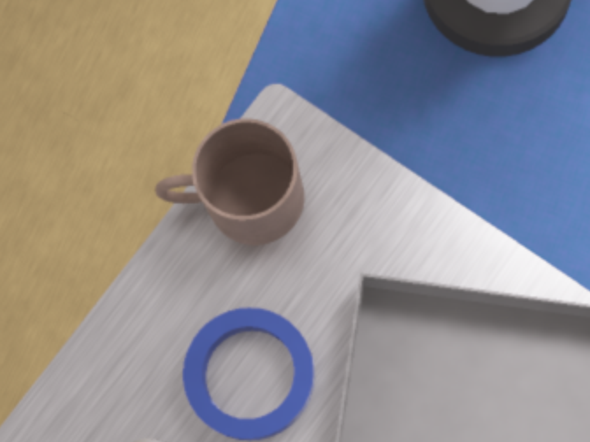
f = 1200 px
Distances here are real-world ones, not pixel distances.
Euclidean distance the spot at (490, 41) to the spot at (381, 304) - 248 millimeters
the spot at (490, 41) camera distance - 1038 millimeters
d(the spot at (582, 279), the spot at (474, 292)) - 108 millimeters
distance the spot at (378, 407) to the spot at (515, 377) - 117 millimeters
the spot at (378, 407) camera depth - 993 millimeters
